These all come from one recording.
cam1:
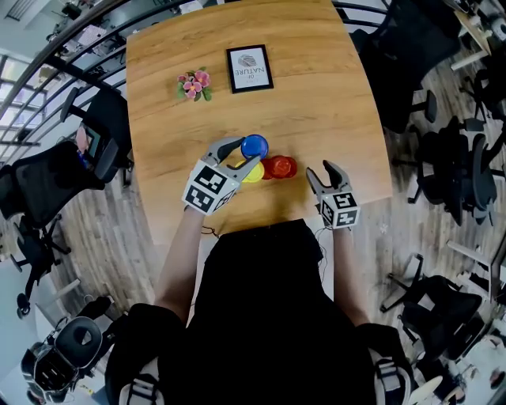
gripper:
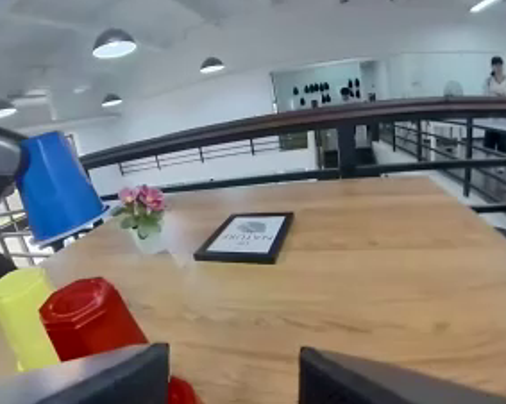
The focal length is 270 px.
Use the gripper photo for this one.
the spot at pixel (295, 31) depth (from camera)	498.3 cm
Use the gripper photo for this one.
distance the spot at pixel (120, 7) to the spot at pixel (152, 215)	476.8 cm
